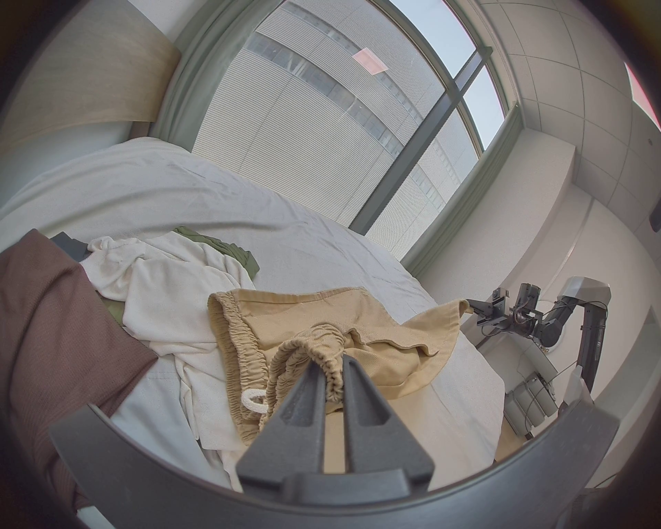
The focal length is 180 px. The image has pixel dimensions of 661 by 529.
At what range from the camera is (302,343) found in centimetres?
7.9

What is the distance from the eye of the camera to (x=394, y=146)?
1.253 m

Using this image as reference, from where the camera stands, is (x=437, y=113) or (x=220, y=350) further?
(x=437, y=113)

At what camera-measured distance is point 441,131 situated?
1.179m

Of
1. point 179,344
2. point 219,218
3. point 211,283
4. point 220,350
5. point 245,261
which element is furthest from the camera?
point 219,218

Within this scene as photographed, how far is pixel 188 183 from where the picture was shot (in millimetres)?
443

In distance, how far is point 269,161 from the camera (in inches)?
39.48

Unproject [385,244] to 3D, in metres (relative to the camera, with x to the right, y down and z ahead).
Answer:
(0.538, -0.202, 1.700)

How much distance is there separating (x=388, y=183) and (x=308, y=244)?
1.093 meters

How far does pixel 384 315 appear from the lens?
1.613 ft

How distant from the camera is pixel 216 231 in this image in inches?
14.17

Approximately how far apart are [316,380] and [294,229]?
2.072 ft

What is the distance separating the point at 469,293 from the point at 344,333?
2.113 meters

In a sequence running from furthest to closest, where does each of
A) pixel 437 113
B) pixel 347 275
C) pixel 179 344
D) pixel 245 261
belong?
pixel 437 113 > pixel 347 275 > pixel 245 261 > pixel 179 344

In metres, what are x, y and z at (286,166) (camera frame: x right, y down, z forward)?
(-0.286, -0.649, 1.067)

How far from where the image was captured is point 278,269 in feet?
1.308

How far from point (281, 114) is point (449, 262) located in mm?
2109

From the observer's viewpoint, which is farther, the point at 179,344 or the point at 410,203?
the point at 410,203

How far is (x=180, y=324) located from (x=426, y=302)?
1.122 metres

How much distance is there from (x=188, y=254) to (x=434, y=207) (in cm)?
202.6

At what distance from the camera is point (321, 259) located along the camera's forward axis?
1.904 ft

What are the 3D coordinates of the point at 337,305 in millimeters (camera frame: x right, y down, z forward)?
(18, 97, 416)

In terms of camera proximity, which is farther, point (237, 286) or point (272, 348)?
point (237, 286)
